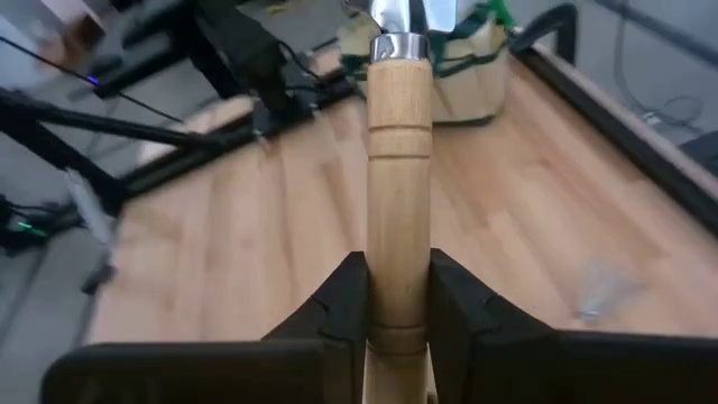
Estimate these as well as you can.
Q1. Going by depth from the camera, is the spot at (85,304) the nearer one relative to the spot at (626,172)?
A1. No

Q2. Of the spot at (577,262) and the spot at (222,189), which has the smaller depth?
A2. spot at (577,262)

Q3. What depth does the camera see the spot at (481,258) at (centimeters)? No need to be exact. Digits only.
A3. 37

